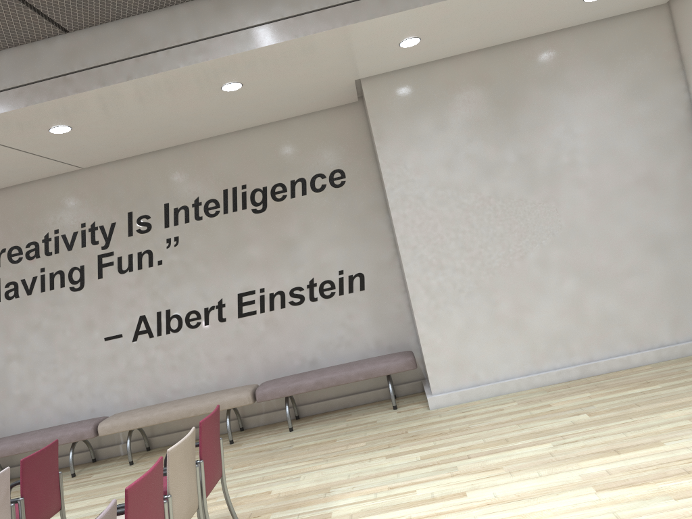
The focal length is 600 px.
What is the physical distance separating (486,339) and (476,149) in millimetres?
1966

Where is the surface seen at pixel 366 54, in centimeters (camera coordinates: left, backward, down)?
(-19, -550, -189)

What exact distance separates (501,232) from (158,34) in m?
3.72

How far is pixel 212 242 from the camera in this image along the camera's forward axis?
23.7 feet

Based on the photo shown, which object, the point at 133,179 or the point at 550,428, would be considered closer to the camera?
the point at 550,428

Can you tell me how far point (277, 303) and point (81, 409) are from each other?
276 cm

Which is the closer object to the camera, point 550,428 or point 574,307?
point 550,428

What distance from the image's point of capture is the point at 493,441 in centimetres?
485

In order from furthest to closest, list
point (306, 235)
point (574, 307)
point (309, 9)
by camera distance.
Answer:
point (306, 235), point (574, 307), point (309, 9)

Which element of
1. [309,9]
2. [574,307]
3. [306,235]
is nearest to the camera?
[309,9]

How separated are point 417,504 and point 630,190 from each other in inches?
156

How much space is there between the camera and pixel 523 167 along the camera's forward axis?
6.16m

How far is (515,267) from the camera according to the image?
6.18 metres

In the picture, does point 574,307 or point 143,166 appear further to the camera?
point 143,166

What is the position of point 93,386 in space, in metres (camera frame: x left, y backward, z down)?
(3.10, -7.35, 1.56)

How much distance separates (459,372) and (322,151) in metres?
3.02

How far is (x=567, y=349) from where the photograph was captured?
6151 mm

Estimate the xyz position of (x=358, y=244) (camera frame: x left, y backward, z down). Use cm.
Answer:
(-15, -713, -18)

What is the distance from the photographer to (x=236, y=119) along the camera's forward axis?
6.68 meters

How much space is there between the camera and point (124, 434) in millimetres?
7331

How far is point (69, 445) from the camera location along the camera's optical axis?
7375 mm

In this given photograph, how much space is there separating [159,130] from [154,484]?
4348 mm

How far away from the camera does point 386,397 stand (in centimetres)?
706
